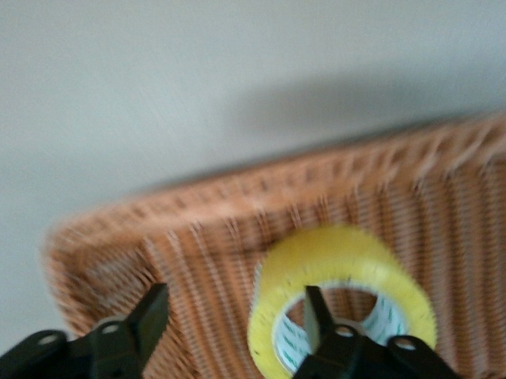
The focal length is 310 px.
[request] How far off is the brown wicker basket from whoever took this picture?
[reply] 208 millimetres.
